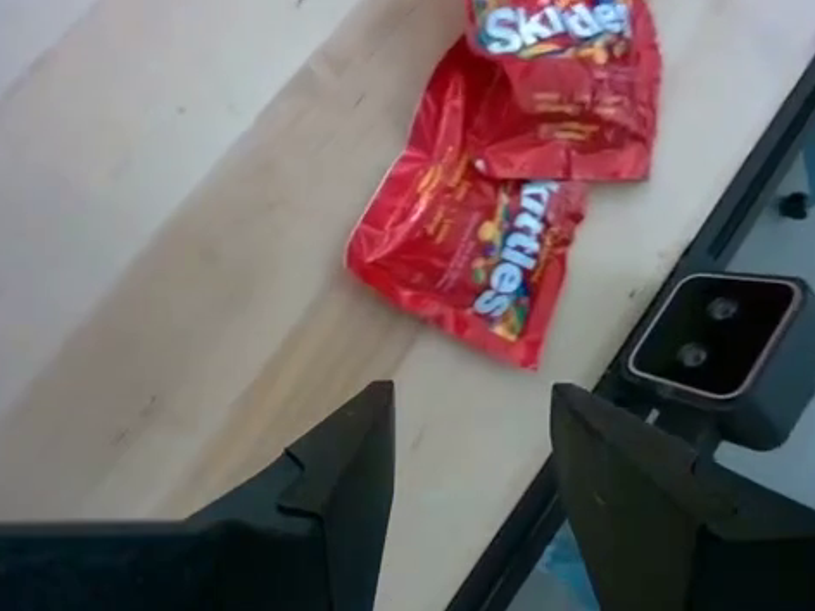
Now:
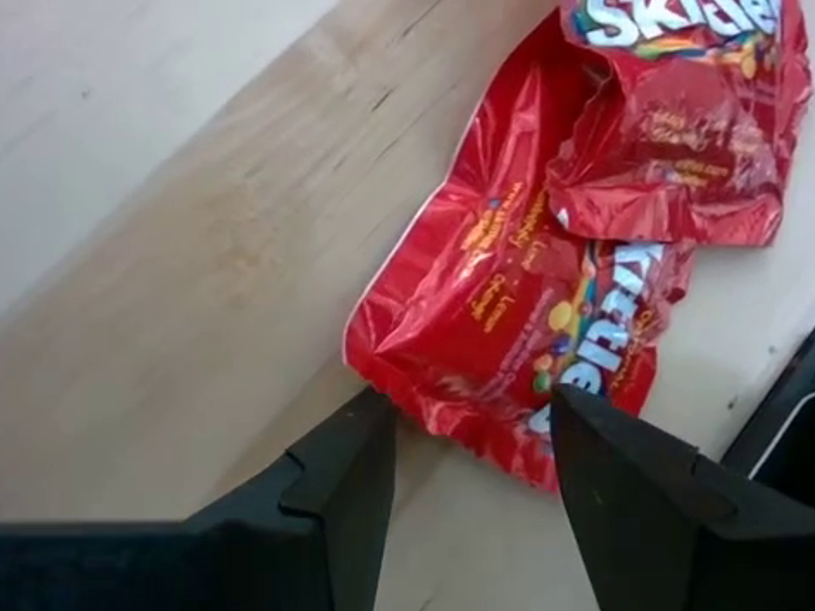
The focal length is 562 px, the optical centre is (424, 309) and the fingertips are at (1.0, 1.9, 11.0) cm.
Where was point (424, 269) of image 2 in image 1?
[394, 206]
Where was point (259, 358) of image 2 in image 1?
[295, 267]
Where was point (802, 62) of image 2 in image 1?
[654, 48]
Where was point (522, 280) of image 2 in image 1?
[458, 209]
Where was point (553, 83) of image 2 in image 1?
[469, 79]
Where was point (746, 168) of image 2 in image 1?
[613, 125]
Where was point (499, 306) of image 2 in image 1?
[444, 226]
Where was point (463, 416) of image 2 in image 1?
[430, 302]
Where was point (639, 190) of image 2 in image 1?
[536, 145]
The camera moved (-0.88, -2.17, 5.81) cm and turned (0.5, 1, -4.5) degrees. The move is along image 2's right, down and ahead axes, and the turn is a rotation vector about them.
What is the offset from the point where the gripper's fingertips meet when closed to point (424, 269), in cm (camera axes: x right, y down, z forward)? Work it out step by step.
In image 1: (394, 206)
Lens distortion: small
With the camera's turn undone = (394, 206) rotated by (-0.5, -1, 4.5) degrees = (392, 209)
Shift in y = 209 - 269 = -60 px
Pixels from centre = 209 - 309 = -100 px
Depth = (focal length × move down - pixels from centre × move ahead) / shift = (562 × (-2.17) - (-100) × 5.81) / (-60) = (-1219.54 - (-581)) / (-60) = -638.54 / (-60) = 10.6 cm
Right of the camera = (x - centre x) × depth / focal length = (424 - 424) × 10.6 / 562 = 0.0 cm
Down from the camera = (y - centre y) × depth / focal length = (269 - 309) × 10.6 / 562 = -0.8 cm
Offset = (right, down, depth) - fingertips = (0.0, -0.8, 10.6) - (1.0, 1.9, 11.0) = (-1.0, -2.7, -0.4) cm
Between the fingers? no
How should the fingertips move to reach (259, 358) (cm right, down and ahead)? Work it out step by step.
In image 1: (295, 267)
Lens distortion: small
With the camera's turn undone = (295, 267) rotated by (-0.5, -1, 4.5) degrees = (288, 261)
Shift in y = 261 - 358 = -97 px
Pixels from centre = 261 - 309 = -48 px
Depth = (focal length × move down - pixels from centre × move ahead) / shift = (562 × (-2.17) - (-48) × 5.81) / (-97) = (-1219.54 - (-278.88)) / (-97) = -940.66 / (-97) = 9.7 cm
Right of the camera = (x - centre x) × depth / focal length = (259 - 424) × 9.7 / 562 = -2.8 cm
Down from the camera = (y - centre y) × depth / focal length = (358 - 309) × 9.7 / 562 = 0.8 cm
Offset = (right, down, depth) - fingertips = (-2.8, 0.8, 9.7) - (1.0, 1.9, 11.0) = (-3.8, -1.1, -1.3) cm
Between the fingers? maybe
